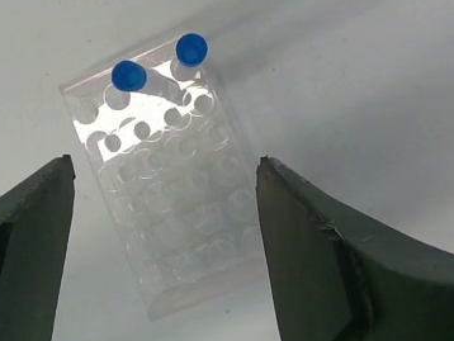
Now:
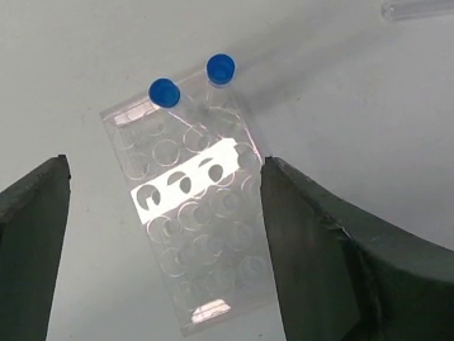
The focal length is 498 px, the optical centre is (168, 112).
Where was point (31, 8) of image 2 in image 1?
out of view
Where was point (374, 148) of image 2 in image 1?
[351, 124]
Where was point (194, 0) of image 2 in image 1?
out of view
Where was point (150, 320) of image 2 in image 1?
[116, 296]
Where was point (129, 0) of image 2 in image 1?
out of view
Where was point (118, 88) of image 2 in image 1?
[79, 53]
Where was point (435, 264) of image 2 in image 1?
on the gripper
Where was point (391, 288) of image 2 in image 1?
on the gripper
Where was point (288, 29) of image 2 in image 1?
out of view
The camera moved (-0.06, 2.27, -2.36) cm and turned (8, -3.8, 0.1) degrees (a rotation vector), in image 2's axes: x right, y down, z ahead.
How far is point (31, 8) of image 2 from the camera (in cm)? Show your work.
In image 1: out of view, so can't triangulate
Depth by eye ~ 35.6 cm
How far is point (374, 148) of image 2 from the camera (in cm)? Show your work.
In image 1: (351, 124)
Lens distortion: small
Without the rotation = (351, 124) rotated by (-8, 3.8, -0.1) degrees = (392, 195)
Disparity in y = 195 - 148 = 47 px
Pixels from centre = 195 - 112 = 83 px
Depth = (focal length * move down - pixels from centre * move ahead) / disparity = (498 * 2.27 - 83 * (-2.36)) / 47 = (1130.46 - (-195.88)) / 47 = 1326.34 / 47 = 28.2 cm
